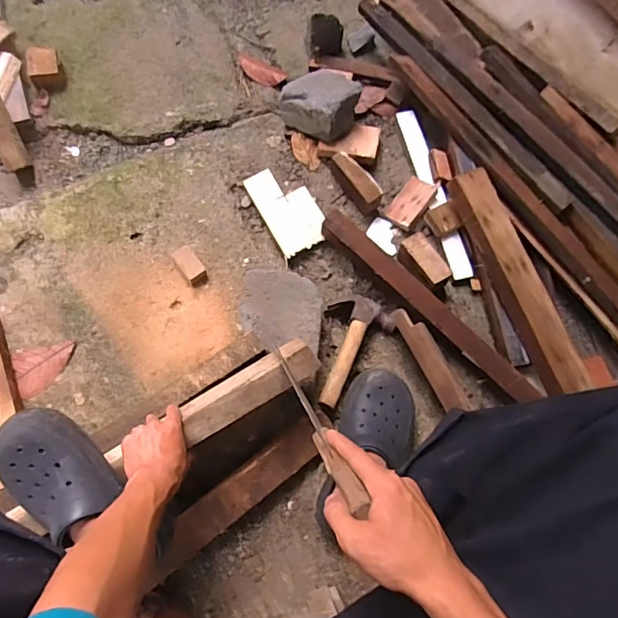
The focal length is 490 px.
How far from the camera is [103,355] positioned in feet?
2.73

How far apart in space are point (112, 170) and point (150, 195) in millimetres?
102

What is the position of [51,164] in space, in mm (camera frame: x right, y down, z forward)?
(-537, -298, 990)

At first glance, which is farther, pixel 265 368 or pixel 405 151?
pixel 405 151

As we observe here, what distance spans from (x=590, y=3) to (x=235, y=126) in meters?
0.64

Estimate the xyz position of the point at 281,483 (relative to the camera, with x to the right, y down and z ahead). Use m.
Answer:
(-0.046, 0.285, 0.772)

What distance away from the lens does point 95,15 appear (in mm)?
1070

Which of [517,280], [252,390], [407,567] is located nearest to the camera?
[407,567]

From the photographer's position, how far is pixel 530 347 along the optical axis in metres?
0.83

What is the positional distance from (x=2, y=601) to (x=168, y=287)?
61.7 centimetres

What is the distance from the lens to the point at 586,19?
0.91 m

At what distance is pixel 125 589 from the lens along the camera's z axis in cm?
35.1

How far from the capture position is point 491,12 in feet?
3.33

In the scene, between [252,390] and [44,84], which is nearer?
[252,390]

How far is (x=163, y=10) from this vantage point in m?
1.08

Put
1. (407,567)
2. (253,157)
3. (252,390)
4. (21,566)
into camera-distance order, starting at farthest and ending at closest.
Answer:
1. (253,157)
2. (252,390)
3. (21,566)
4. (407,567)

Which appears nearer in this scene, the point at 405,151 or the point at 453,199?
the point at 453,199

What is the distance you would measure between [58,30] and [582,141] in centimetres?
106.6

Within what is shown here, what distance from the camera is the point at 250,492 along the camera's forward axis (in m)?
0.74

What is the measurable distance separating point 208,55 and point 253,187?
339 millimetres

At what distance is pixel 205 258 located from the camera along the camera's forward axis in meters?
0.90

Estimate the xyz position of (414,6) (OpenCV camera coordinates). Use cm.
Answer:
(19.5, -57.2, 99.8)

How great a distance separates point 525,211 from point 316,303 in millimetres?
404
